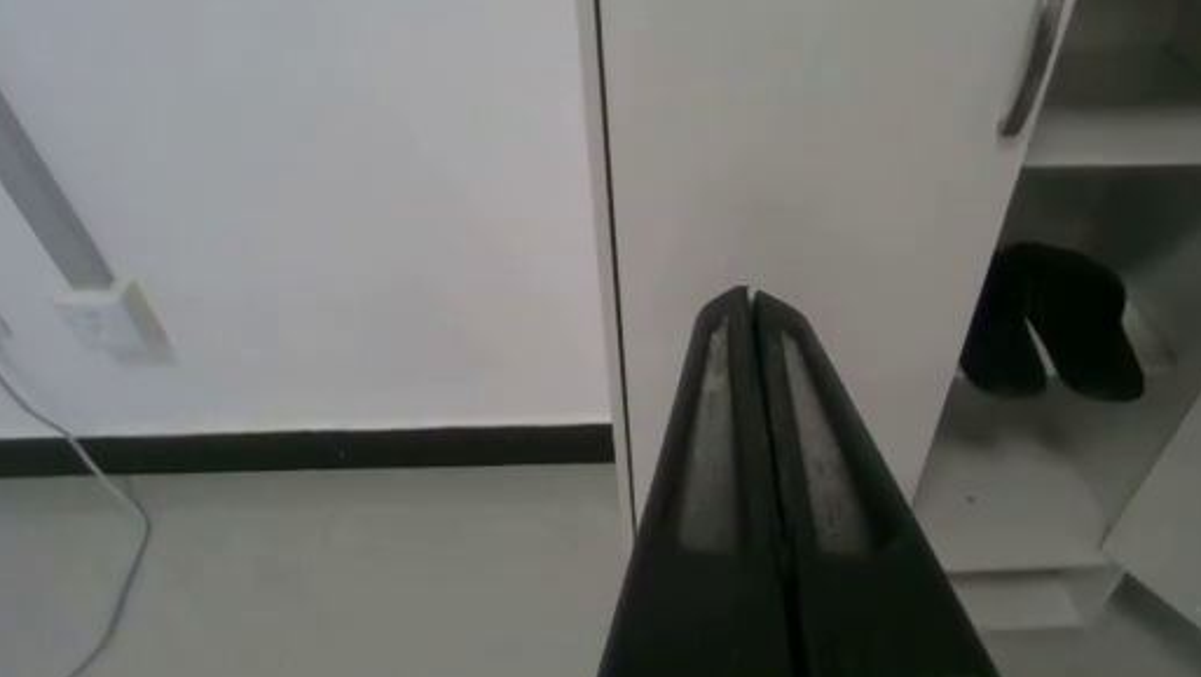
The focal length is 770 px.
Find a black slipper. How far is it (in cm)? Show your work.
Position in the image: (1078, 293)
Edge pixels: (1041, 339), (1125, 297)
Span in pixels = sqrt((1125 - 1041)**2 + (339 - 297)**2) = 94 px
Actual span ~ 8.2 cm
Depth = focal length * actual span / span in pixels = 770 * 8.2 / 94 = 67.2 cm
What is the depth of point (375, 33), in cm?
60.8
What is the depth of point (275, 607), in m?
0.81
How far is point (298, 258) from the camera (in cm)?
74.5
